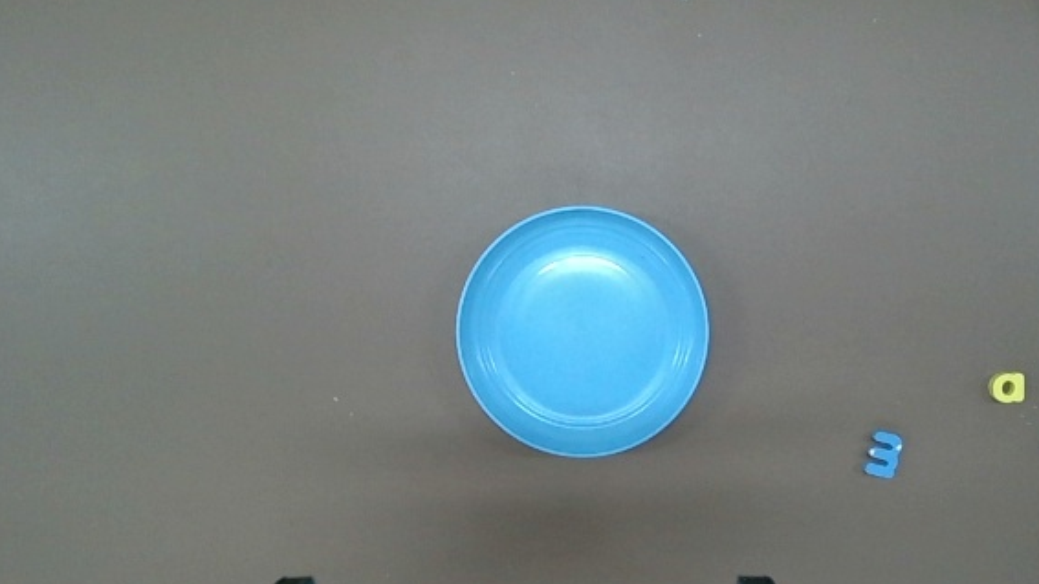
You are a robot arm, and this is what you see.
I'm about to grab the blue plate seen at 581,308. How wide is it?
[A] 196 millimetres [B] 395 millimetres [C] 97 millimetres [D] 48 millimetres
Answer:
[A] 196 millimetres
